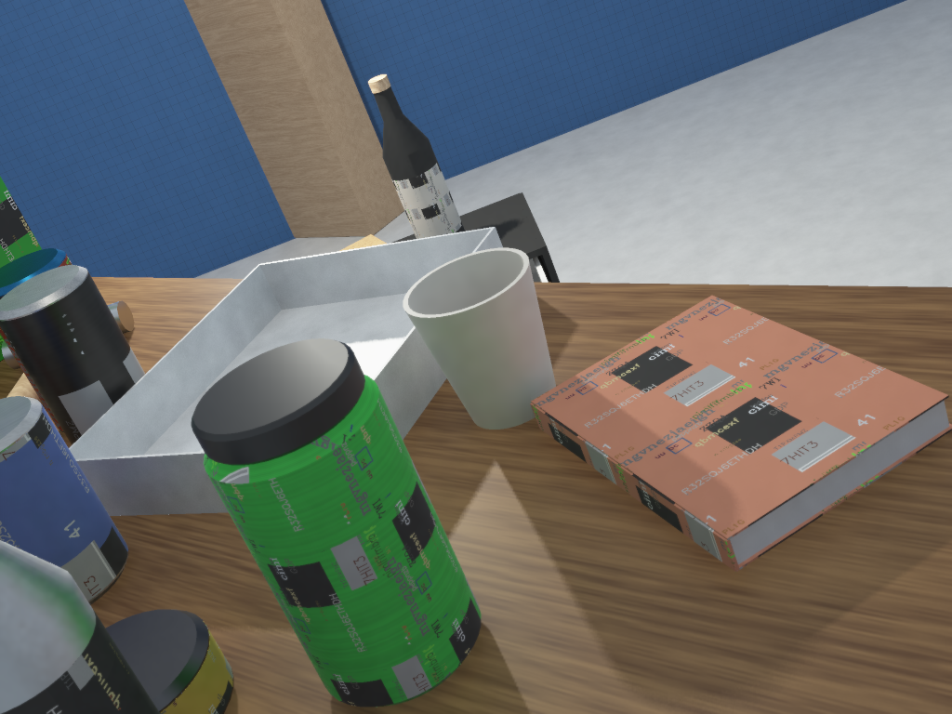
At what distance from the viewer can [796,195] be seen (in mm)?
2781

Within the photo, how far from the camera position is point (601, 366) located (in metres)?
0.69

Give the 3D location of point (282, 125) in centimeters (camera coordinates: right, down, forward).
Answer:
(-53.4, -63.6, 347.4)

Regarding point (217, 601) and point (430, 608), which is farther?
point (217, 601)

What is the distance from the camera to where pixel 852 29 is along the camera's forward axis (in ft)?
11.77

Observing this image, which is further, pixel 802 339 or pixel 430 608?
pixel 802 339

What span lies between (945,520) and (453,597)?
20.6 cm

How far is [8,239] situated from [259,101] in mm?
2434

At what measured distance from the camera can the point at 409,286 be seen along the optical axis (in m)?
0.91

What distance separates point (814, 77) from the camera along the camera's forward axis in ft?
11.03

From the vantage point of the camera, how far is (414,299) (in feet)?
2.31

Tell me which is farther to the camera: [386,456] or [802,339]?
[802,339]

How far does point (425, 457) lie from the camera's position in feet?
2.33

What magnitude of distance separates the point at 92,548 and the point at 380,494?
0.27m

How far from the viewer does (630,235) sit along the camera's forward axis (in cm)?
291.1

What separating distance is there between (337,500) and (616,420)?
0.20 m

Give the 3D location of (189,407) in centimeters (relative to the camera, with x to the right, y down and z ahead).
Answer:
(-19.9, 3.5, 87.6)

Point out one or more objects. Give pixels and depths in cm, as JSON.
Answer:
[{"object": "jar", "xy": [338, 522], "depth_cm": 49.1}, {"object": "cup", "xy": [485, 334], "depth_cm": 66.8}]
